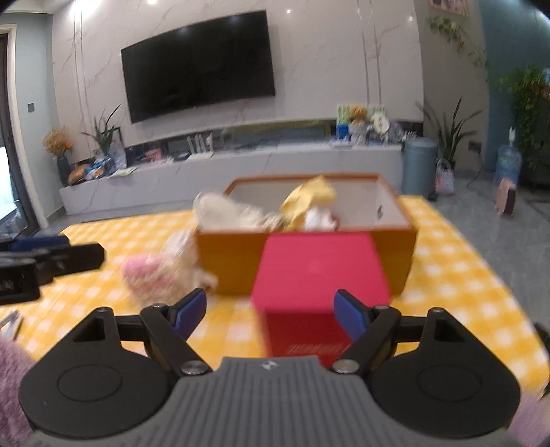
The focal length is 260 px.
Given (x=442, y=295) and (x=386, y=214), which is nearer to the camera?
(x=442, y=295)

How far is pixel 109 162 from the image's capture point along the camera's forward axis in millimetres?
1857

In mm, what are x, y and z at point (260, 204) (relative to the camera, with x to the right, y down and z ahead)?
(-24, -56, 518)

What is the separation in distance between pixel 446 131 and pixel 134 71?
248.9 cm

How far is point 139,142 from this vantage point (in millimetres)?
1951

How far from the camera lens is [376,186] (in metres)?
0.46

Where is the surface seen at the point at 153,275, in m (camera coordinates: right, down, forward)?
(-0.178, 0.066, 0.350)

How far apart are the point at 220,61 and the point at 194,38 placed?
28.8cm

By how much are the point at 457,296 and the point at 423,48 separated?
206.7 centimetres

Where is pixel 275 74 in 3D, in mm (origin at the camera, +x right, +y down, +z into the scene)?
(20, -1153, 1634)

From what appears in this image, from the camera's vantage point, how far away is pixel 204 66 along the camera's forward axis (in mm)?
1537

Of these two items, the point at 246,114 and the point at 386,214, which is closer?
the point at 386,214

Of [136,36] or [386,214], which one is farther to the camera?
[136,36]

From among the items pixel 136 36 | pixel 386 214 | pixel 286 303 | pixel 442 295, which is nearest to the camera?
pixel 286 303

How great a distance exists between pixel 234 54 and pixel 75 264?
185.4 centimetres

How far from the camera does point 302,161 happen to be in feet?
5.61

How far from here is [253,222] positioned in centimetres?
43.1

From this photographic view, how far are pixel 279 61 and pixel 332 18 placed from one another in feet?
1.81

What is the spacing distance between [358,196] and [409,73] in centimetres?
177.8

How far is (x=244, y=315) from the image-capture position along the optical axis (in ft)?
1.15

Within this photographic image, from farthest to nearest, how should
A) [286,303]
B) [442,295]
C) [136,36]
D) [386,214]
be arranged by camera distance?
[136,36], [386,214], [442,295], [286,303]

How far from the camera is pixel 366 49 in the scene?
1.46 metres

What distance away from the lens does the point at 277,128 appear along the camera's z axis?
6.108ft
